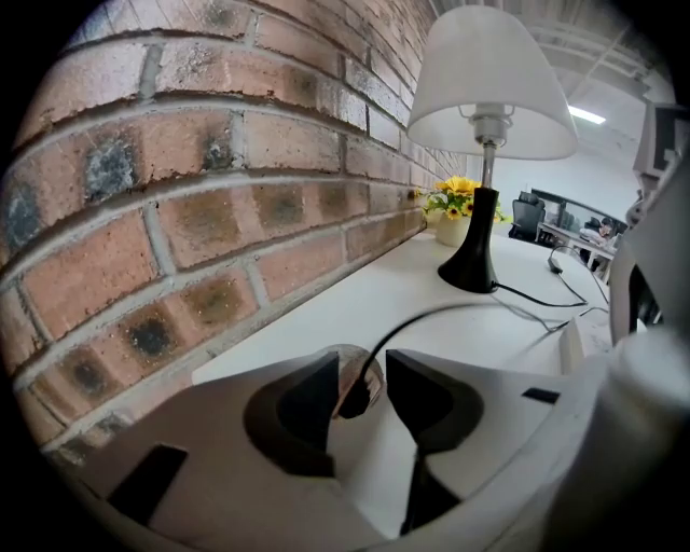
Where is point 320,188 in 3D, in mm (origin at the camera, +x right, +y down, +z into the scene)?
(-38, -88, 160)

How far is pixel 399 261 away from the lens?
285 mm

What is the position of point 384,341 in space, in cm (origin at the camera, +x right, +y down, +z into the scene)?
(2.4, 6.0, 13.2)

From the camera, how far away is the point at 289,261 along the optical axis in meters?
0.155

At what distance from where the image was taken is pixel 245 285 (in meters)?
0.122

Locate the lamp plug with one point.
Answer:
(348, 400)

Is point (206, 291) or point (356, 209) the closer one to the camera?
point (206, 291)

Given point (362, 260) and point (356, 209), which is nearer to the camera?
point (356, 209)

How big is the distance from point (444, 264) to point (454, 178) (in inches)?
9.56

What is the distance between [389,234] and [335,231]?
0.158 meters

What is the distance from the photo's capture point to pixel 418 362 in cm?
7.7

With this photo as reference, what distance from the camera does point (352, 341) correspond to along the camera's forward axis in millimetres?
132

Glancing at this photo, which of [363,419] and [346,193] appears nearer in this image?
[363,419]

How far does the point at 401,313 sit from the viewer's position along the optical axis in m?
0.163

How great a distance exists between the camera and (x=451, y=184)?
31.6 centimetres

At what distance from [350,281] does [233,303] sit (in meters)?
0.143

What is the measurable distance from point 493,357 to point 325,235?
20.7cm

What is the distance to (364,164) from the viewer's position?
0.676 ft
